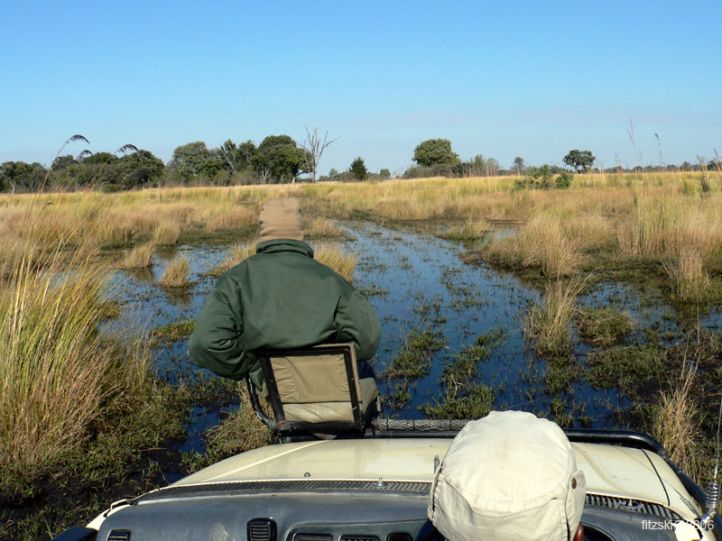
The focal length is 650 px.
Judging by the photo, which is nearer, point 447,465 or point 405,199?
point 447,465

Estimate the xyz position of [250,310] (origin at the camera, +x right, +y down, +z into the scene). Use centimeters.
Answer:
(-49, 18, 289)

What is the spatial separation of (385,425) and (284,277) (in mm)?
806

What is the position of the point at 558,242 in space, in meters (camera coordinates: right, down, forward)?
(3.26, -0.47, 10.78)

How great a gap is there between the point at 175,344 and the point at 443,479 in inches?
251

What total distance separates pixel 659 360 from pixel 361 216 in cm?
1779

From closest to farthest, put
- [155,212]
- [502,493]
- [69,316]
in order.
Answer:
[502,493]
[69,316]
[155,212]

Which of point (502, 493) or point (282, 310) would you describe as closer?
point (502, 493)

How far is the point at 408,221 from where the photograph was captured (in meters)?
21.6

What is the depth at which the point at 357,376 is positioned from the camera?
2.85 metres

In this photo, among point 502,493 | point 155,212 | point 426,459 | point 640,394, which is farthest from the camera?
point 155,212

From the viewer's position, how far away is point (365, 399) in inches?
124

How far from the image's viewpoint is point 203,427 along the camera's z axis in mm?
4996

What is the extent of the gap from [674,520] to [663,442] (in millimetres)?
2658

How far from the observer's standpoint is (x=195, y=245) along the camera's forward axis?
16109 mm

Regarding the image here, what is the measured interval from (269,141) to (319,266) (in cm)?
6478

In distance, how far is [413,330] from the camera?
7.30m

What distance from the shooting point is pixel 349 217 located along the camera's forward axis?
75.4 ft

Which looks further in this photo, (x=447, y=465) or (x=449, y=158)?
(x=449, y=158)

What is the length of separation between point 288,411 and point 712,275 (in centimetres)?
833

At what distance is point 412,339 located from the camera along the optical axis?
689cm

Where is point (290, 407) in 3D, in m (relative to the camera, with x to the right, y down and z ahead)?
(-0.32, 0.63, 2.99)

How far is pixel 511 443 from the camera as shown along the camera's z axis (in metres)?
1.18
